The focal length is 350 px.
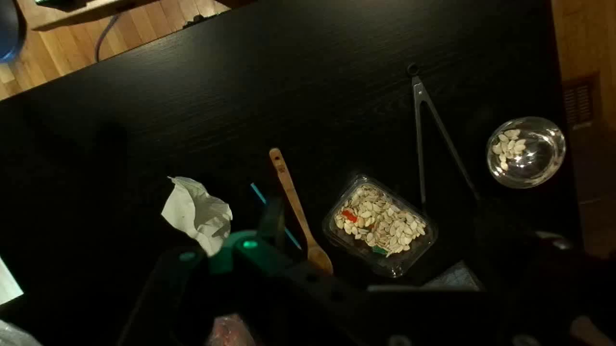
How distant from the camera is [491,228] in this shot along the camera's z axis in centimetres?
14.5

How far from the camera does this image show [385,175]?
0.672m

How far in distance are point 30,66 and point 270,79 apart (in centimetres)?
141.2

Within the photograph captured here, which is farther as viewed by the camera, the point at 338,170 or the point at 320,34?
the point at 338,170

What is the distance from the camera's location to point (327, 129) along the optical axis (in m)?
0.654

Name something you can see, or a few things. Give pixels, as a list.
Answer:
- glass bowl (526, 151)

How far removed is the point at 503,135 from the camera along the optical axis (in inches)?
24.49

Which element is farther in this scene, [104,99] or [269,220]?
[104,99]

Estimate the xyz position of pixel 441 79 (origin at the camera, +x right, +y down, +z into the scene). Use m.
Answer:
(0.227, -0.165, 0.611)

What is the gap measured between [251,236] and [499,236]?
96 millimetres

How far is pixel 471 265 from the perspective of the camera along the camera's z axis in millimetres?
712

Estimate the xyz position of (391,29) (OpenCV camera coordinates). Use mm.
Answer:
(137, -245, 594)

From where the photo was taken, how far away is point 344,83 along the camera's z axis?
627 mm

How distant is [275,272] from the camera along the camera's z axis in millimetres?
95

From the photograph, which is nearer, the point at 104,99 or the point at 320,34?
the point at 320,34

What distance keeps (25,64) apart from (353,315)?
1.907m

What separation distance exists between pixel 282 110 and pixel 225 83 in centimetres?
11.4

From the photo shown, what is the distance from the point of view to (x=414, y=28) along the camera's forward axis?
590mm
